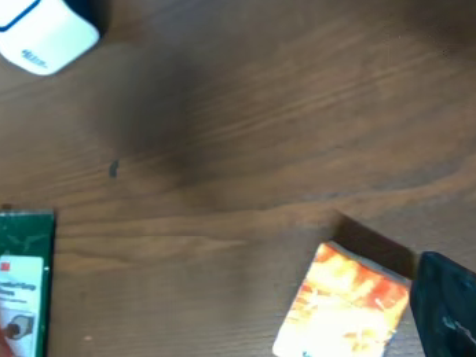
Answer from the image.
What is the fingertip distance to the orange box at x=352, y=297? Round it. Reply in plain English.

Straight-line range from the fingertips to the orange box at x=352, y=297: 18 cm.

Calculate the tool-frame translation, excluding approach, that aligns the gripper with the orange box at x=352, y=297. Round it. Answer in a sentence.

In the gripper's own frame, pointing the fingers straight at the orange box at x=352, y=297 calls for a shift of 9 cm to the right and 11 cm down.

